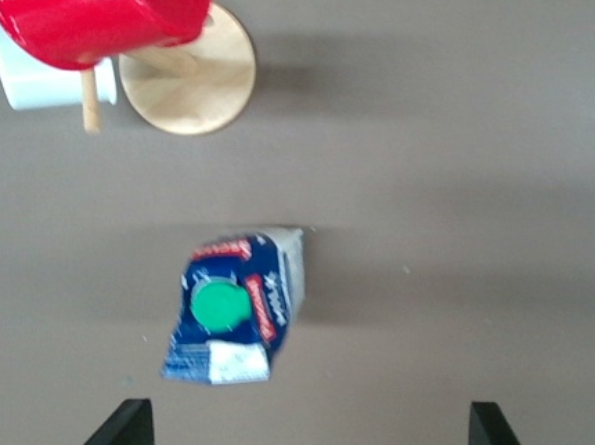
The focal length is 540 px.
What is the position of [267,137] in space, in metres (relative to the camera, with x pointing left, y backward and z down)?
(0.028, -0.518, -0.081)

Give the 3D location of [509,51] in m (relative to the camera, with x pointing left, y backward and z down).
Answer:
(-0.197, -0.483, -0.159)

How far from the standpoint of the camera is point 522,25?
0.479 metres

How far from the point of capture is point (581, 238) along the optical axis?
501 mm

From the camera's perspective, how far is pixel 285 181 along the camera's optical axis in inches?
20.59

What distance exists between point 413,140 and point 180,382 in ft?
1.121

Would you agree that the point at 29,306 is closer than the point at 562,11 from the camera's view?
No

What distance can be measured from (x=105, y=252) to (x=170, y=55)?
21.8cm

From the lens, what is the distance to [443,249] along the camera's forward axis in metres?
0.517

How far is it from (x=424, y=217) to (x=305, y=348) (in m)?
0.179

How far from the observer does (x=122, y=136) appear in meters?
0.533

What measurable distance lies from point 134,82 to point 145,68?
1.7 centimetres

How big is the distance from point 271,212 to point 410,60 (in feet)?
0.639

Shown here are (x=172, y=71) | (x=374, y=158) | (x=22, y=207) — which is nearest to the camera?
(x=172, y=71)

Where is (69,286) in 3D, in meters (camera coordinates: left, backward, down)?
(0.229, -0.561, 0.065)

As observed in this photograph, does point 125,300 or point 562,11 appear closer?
point 562,11

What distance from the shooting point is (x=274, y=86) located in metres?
0.510

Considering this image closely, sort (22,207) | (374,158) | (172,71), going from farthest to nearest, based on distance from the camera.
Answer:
(22,207)
(374,158)
(172,71)

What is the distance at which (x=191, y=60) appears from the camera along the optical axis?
48.9 centimetres

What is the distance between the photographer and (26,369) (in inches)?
22.82

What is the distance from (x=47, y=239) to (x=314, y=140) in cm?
28.5

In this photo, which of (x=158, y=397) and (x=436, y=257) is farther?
(x=158, y=397)

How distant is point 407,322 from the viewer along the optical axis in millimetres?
531
